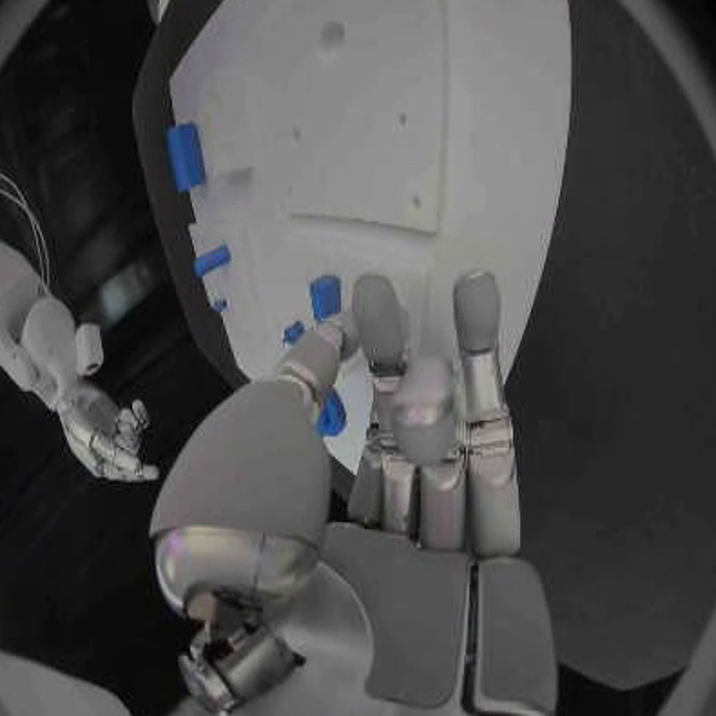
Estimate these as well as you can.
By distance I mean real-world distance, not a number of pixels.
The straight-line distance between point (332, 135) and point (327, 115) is 1cm.
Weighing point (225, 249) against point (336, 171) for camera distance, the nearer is point (336, 171).
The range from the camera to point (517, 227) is 9cm.
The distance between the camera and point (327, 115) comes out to 11cm.
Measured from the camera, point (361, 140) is 11cm away.
